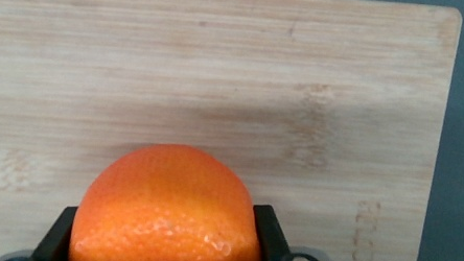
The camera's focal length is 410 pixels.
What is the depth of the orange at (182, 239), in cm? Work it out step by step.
True size ≈ 5.8 cm
Edges: (71, 239), (256, 239)
Size in the image = 256 - 71 = 185 px
Depth = focal length * true size / size in the image = 410 * 5.8 / 185 = 12.9 cm
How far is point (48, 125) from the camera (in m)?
0.17
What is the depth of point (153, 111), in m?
0.17
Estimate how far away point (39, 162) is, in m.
0.17
